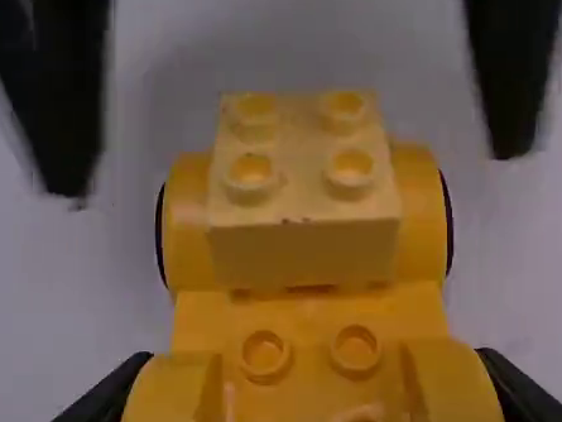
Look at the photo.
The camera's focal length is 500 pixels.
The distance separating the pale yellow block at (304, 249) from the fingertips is 3 centimetres.
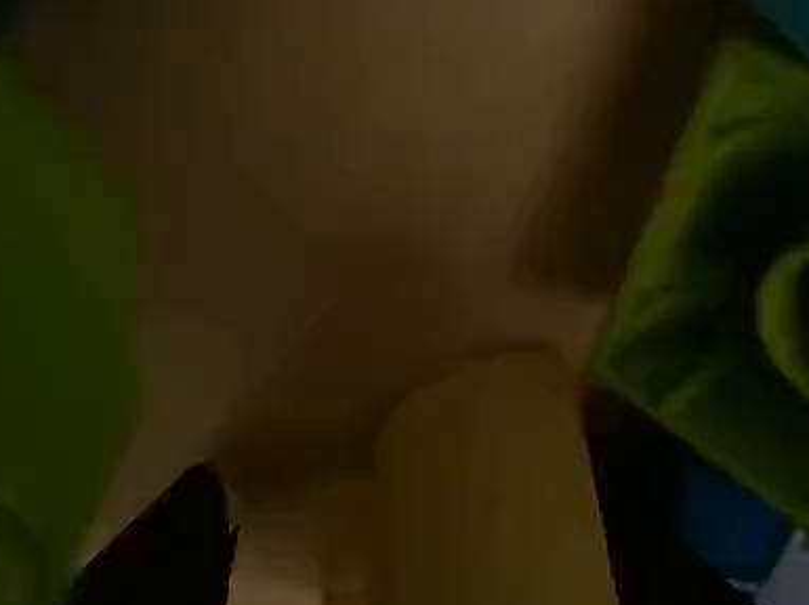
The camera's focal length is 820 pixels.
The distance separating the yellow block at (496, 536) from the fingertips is 3 centimetres.
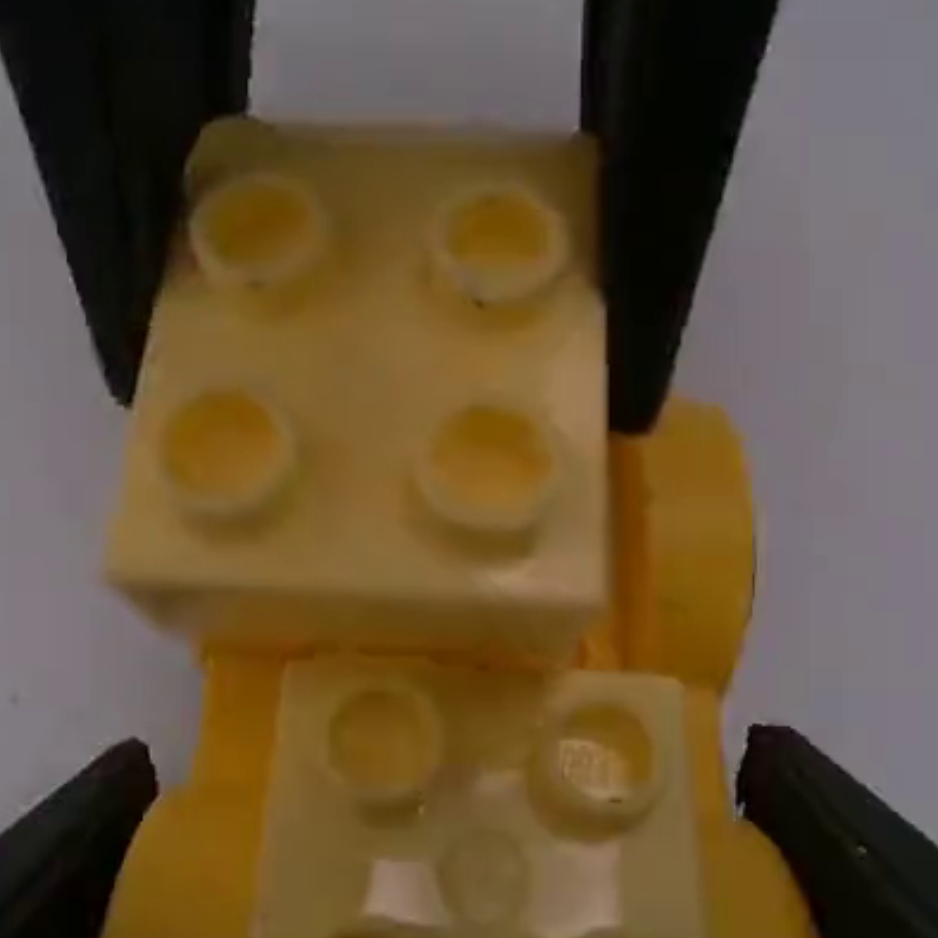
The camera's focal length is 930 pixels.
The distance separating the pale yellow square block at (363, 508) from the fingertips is 4 centimetres.
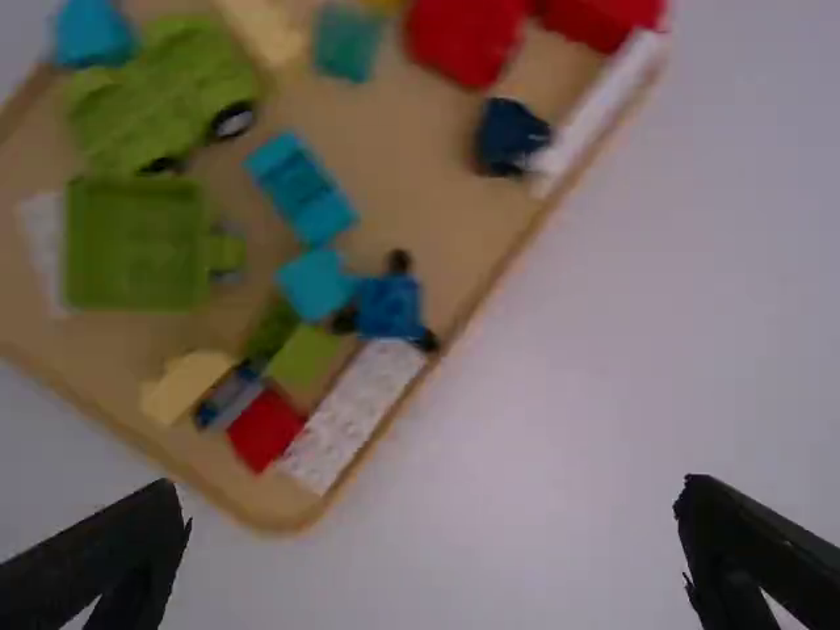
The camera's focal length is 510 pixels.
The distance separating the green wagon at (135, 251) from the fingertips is 22 centimetres.
